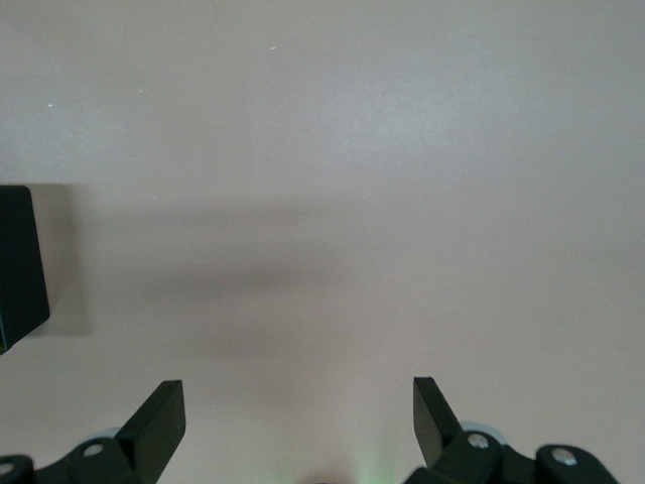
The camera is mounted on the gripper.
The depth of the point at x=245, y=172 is 579 mm.
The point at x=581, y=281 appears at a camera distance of 605 mm.
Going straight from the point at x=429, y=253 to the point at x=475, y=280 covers 85 mm.
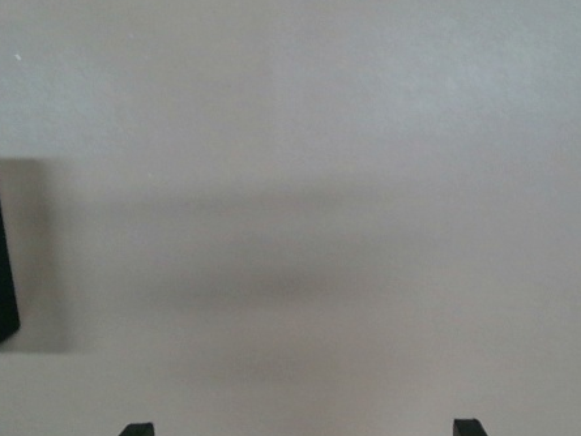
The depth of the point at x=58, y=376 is 682 mm.
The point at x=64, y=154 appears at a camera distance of 622 mm.
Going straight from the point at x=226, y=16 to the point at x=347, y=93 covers 154 mm.
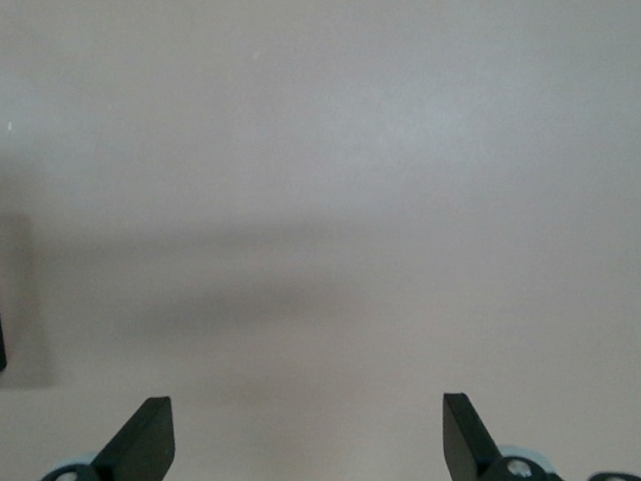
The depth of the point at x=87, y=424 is 674 mm.
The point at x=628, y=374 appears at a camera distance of 616 mm.
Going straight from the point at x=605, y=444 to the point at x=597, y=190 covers 363 mm.
